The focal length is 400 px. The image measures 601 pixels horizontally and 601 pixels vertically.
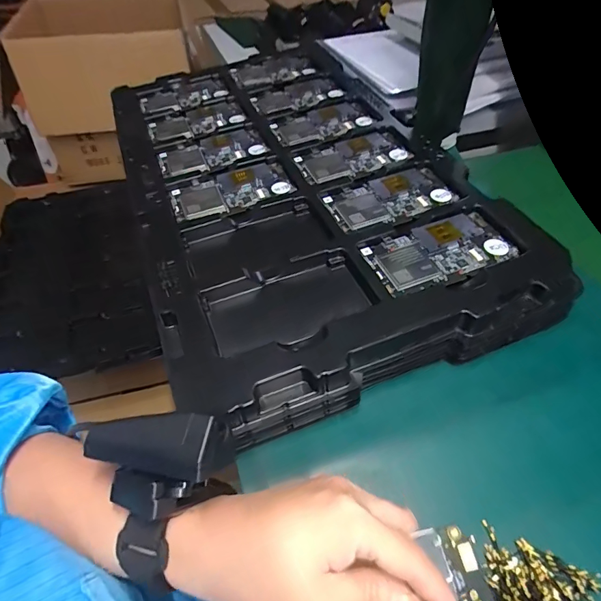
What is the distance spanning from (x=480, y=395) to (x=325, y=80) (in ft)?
1.602

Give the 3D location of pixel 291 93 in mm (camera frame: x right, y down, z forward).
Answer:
(-12, -291, 567)

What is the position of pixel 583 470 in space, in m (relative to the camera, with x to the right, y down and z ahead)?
(0.190, 0.114, 0.270)

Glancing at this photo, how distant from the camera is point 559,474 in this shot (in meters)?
0.270

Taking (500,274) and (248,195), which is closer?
(500,274)

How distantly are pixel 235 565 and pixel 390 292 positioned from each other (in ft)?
0.721

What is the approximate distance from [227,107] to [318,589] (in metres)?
0.554

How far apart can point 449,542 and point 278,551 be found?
88mm

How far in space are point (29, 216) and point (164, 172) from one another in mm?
694

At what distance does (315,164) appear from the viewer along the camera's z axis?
45.3 centimetres

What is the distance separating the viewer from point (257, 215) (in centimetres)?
40.9

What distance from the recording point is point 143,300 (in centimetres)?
74.7

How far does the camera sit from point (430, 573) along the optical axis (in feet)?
0.606

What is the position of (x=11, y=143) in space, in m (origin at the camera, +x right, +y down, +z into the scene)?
(-1.145, -0.620, 1.594)

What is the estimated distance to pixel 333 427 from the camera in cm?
30.0

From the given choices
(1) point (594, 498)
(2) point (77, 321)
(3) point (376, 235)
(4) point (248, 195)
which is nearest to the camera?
(1) point (594, 498)

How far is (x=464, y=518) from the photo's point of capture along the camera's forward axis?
25.8 centimetres

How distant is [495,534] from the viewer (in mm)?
250

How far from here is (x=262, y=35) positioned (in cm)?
75.4

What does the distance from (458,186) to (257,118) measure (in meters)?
0.272

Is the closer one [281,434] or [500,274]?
[281,434]

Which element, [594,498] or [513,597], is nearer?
[513,597]

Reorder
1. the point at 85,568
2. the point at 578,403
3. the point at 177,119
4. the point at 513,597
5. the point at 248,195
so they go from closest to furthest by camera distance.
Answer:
the point at 85,568
the point at 513,597
the point at 578,403
the point at 248,195
the point at 177,119
